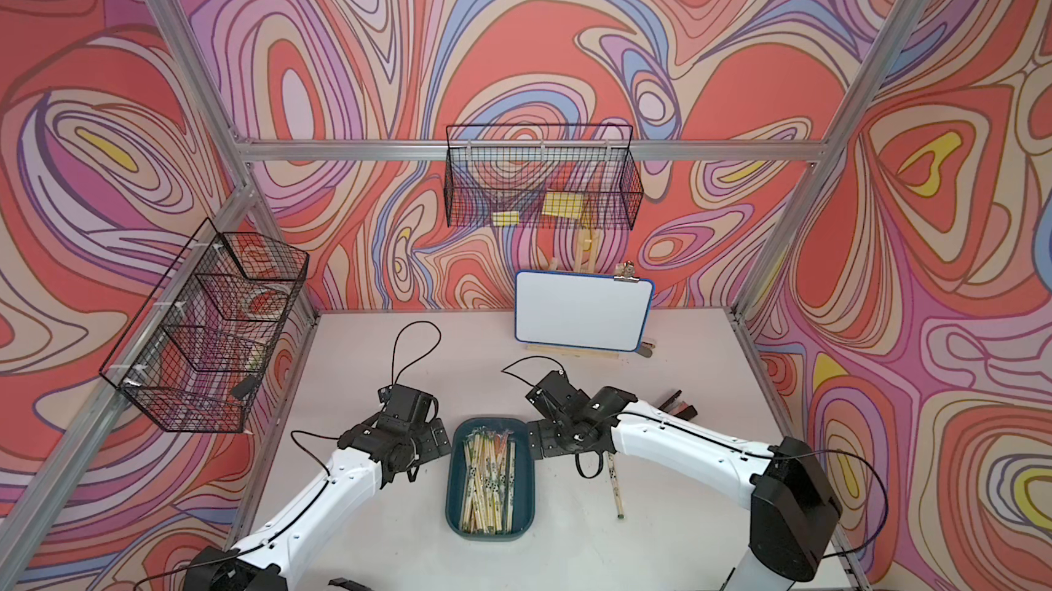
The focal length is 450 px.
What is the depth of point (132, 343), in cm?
66.6
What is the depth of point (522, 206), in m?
1.038
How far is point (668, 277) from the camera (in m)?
1.178
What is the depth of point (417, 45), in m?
0.799
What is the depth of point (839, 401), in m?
0.900
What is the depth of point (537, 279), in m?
0.974
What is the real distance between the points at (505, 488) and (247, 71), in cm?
91.1
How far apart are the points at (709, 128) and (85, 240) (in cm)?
106.2
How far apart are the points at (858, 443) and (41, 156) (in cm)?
132.7
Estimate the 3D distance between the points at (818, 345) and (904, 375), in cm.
21.1
